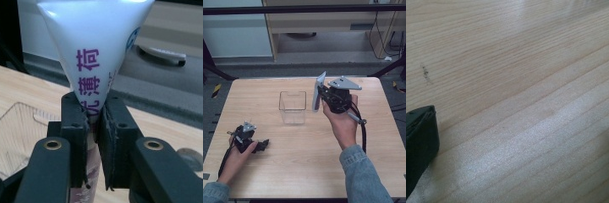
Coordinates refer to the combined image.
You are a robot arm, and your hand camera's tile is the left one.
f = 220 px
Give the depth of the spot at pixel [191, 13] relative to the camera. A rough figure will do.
~122 cm
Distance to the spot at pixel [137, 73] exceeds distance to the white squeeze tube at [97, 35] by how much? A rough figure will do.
~170 cm
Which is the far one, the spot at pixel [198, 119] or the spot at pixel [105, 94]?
The spot at pixel [198, 119]
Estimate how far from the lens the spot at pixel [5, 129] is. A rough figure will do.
~30 cm
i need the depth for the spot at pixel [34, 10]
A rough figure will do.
~150 cm
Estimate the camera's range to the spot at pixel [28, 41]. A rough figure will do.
~168 cm
